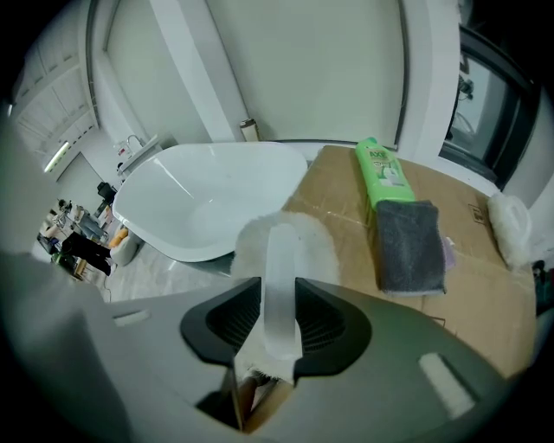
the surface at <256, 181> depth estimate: 69 cm
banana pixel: can't see any banana
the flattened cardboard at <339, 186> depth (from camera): 25 cm
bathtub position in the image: <209, 195>
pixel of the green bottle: <381, 172>
